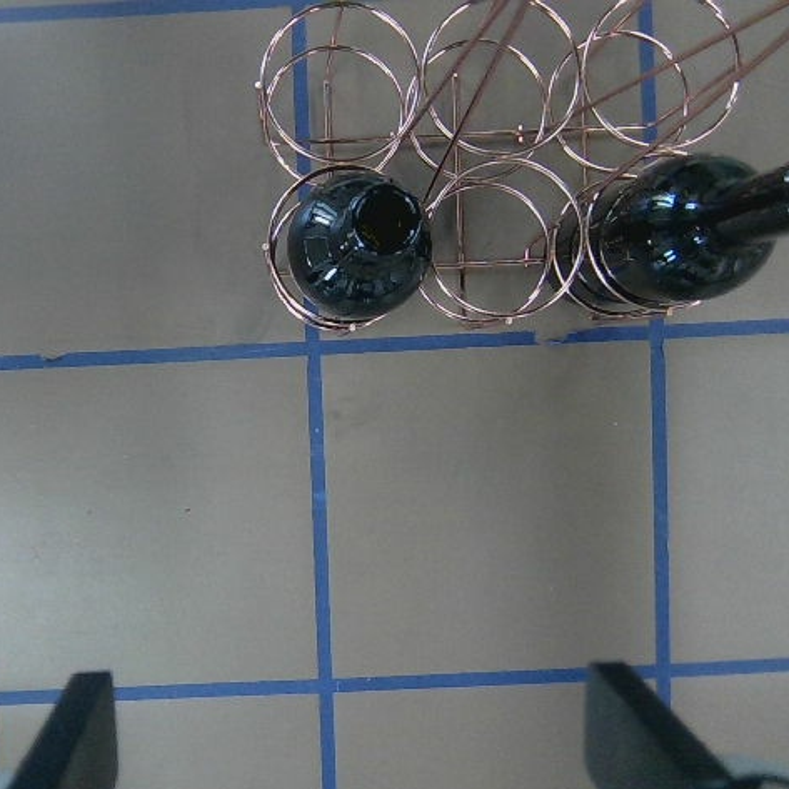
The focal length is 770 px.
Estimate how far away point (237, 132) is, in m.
0.529
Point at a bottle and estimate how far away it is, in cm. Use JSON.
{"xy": [359, 234], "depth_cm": 27.8}
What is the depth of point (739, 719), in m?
0.543
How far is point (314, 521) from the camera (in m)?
0.541
